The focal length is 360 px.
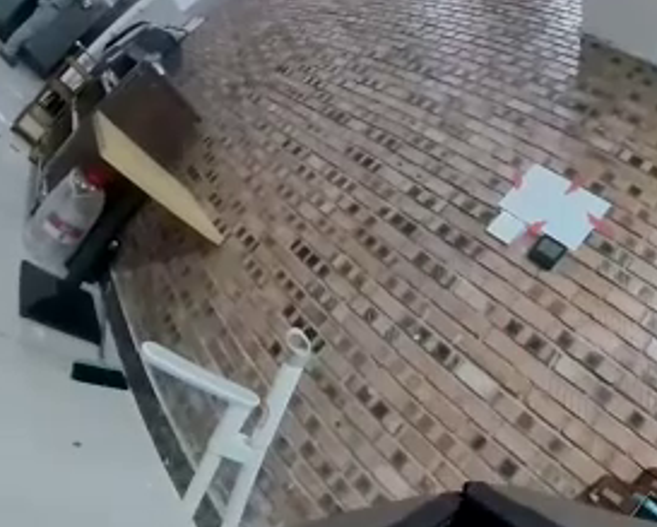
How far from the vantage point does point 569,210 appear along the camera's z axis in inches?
37.04

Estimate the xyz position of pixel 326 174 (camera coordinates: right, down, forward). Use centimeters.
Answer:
(-1.7, -36.6, 153.7)

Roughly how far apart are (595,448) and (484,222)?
74.6cm

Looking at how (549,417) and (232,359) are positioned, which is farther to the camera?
(232,359)

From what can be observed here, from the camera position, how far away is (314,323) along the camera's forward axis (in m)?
1.22

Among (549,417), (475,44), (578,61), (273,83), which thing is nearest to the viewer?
(549,417)

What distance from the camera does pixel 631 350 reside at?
0.68 metres

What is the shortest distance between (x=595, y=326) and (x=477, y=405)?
1.275 ft

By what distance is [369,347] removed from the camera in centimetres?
107.7

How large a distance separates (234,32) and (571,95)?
298.6 centimetres

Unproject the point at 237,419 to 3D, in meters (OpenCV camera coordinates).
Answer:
(-0.102, 0.158, 0.373)

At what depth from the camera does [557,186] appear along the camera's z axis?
1.00 m

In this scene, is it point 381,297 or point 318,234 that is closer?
point 381,297

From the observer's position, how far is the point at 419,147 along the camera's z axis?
4.458 feet

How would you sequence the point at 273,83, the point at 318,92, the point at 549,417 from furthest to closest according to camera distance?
the point at 273,83, the point at 318,92, the point at 549,417

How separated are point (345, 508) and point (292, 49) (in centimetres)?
254.8

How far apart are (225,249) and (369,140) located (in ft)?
2.48

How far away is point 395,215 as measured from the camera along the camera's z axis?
49.55 inches

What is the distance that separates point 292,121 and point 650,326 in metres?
1.78

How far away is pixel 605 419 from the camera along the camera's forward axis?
0.65 m

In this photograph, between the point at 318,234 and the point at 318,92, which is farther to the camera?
the point at 318,92

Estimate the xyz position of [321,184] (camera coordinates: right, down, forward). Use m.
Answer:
(-0.035, -0.322, 1.522)

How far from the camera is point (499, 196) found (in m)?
1.09
